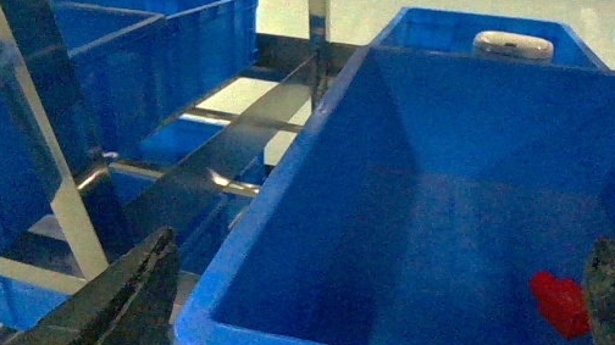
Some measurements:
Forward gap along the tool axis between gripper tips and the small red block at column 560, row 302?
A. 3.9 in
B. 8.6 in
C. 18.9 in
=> B
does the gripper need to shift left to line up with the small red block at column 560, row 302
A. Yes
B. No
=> B
